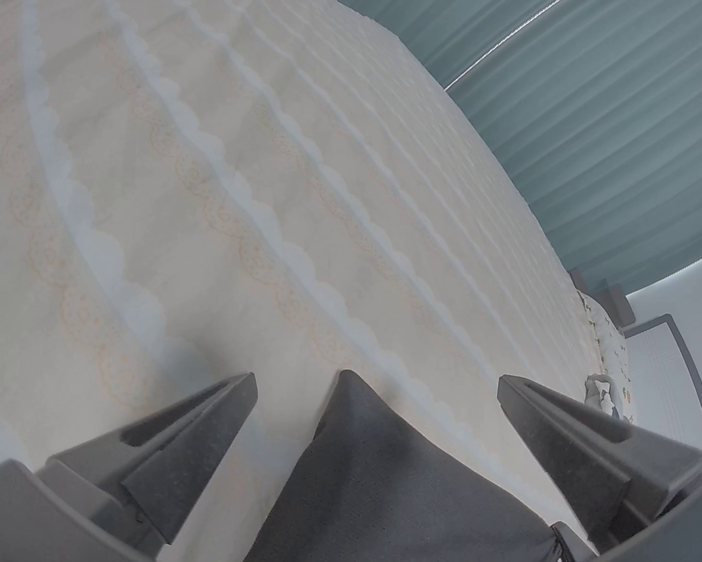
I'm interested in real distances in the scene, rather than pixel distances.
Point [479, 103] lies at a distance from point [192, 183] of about 144.4 cm.
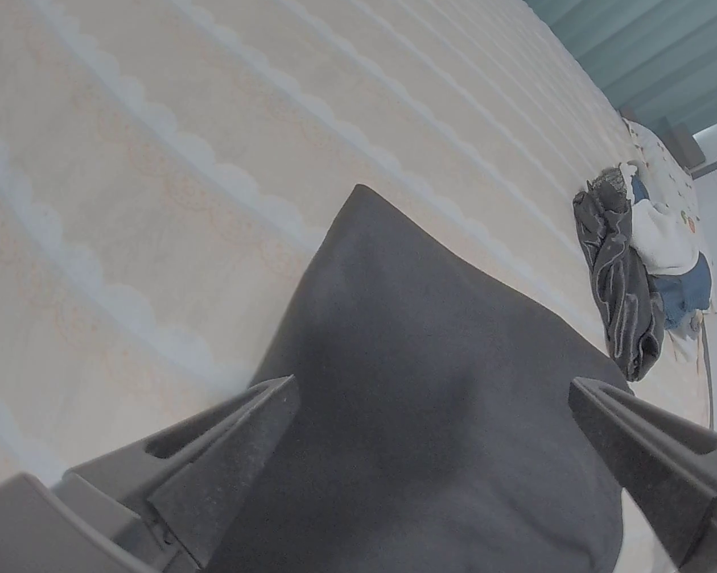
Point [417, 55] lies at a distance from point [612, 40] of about 138.2 cm.
